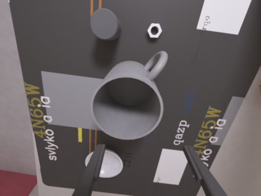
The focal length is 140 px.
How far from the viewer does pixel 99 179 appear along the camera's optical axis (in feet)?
1.201

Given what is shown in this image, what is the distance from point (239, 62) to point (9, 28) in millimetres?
1184

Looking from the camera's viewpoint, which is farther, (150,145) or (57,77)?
(150,145)

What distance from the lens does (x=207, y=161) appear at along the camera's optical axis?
12.96 inches

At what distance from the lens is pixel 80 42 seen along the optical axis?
0.233m

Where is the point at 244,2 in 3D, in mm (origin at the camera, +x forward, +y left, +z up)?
(204, -170, 141)

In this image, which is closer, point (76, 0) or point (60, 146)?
point (76, 0)

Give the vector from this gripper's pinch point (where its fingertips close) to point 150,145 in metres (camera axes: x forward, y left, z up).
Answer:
(0.215, -0.035, -0.073)

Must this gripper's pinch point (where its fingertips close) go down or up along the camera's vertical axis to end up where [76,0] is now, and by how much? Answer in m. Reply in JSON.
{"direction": "up", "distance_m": 0.184}

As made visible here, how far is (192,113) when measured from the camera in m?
0.280

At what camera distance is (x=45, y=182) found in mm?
378

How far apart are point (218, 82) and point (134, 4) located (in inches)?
7.77

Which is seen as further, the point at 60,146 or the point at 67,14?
the point at 60,146

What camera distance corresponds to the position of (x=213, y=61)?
0.239 m

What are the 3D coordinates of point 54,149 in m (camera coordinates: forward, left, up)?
(0.330, 0.181, -0.123)

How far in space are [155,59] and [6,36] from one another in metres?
1.111

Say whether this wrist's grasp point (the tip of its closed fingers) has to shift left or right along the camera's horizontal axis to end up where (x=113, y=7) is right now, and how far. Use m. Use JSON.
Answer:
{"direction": "left", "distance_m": 0.037}

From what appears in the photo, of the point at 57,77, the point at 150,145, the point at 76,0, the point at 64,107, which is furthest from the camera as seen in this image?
the point at 150,145

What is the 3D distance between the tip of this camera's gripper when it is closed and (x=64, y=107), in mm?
235

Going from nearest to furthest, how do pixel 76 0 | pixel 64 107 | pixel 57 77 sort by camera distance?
1. pixel 76 0
2. pixel 57 77
3. pixel 64 107

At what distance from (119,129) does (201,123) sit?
18.9cm

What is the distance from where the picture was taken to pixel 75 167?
0.352 metres

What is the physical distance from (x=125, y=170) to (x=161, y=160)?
0.094 meters

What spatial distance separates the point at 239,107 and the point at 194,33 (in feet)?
0.575

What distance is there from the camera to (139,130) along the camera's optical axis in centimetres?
19.0

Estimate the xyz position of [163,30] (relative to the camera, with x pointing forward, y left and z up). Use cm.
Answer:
(22.2, -5.4, 10.9)

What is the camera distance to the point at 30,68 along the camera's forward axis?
0.254 meters
